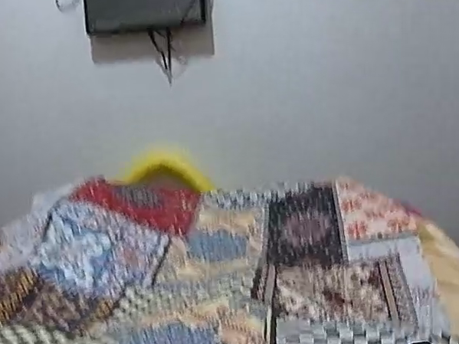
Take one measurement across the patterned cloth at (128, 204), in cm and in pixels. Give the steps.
Physical size ≈ 24.8 cm
Edge pixels: (72, 196), (195, 214)
Apparent size = sqrt((195 - 72)^2 + (214 - 196)^2) = 124 px
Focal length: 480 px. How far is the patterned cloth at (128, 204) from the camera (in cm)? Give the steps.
Distance = focal length * physical size / apparent size = 480 * 24.8 / 124 = 96.0 cm
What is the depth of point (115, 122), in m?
1.60
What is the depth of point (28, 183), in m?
1.72
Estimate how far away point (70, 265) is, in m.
0.74
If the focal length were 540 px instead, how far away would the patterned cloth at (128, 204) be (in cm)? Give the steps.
Distance = focal length * physical size / apparent size = 540 * 24.8 / 124 = 108.0 cm
